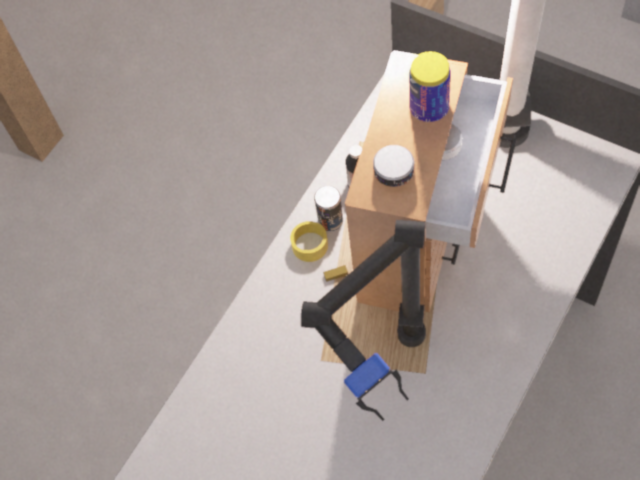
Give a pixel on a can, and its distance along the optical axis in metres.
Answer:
(393, 166), 2.056 metres

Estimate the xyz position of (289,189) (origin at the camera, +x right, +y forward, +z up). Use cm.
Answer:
(-11.3, 372.2, 18.7)

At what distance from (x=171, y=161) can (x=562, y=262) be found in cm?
181.6

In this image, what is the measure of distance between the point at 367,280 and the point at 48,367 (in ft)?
6.11

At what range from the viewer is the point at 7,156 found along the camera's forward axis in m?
3.90

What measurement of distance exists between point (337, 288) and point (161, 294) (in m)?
1.72

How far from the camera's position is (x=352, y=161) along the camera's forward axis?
2.52 metres

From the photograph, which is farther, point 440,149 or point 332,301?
point 440,149

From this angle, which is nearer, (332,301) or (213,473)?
(332,301)

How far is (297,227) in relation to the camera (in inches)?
99.75

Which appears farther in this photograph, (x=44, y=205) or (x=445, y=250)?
(x=44, y=205)

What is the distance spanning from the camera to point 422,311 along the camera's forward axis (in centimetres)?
229.0

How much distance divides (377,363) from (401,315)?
1.254 feet

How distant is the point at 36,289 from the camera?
3609 millimetres

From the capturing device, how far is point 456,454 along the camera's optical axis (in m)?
2.27

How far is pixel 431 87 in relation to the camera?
6.685 ft

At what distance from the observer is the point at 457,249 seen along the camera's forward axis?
2.46 m

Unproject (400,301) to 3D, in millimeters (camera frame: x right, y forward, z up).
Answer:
(192, 2397, -147)
